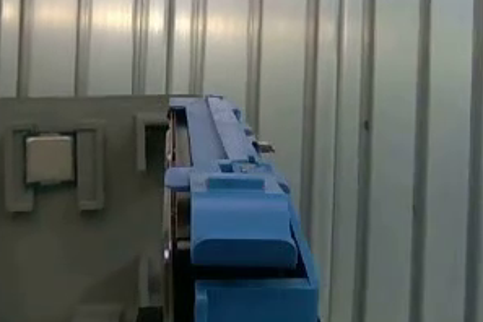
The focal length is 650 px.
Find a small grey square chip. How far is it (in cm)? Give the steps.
Position in the image: (49, 160)
Endpoints: (50, 134), (50, 184)
Apparent span = 184 − 134 = 50 px
True span ≈ 3.4 cm
Distance from the camera = focal length × true span / apparent span = 650 × 3.4 / 50 = 44.2 cm
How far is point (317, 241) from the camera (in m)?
0.450
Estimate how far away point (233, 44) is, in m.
0.452
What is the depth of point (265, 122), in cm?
45.1
